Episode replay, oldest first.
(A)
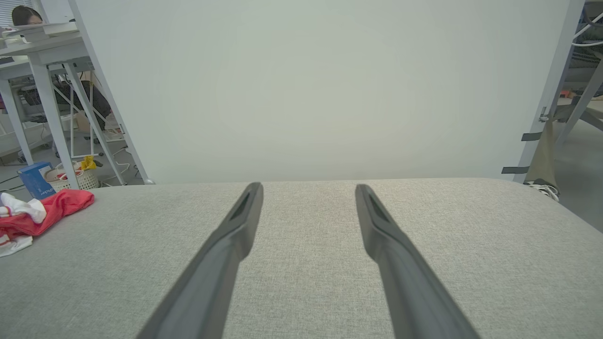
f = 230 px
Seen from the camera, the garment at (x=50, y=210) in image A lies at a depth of 41.4 centimeters.
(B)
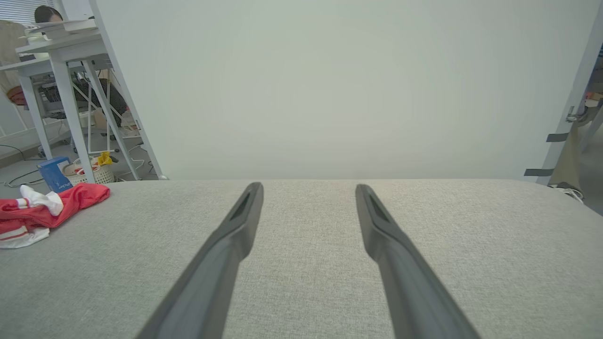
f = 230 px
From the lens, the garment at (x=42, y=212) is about 37.8 centimeters away.
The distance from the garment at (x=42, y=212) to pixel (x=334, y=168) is 62.7 centimeters.
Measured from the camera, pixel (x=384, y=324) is 20.6 centimeters away.
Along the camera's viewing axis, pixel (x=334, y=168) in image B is 68.3 centimeters out.
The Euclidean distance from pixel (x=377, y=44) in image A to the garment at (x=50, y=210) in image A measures 74.5 centimeters.
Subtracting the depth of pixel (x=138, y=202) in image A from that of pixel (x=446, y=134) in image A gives 12.4 centimeters.
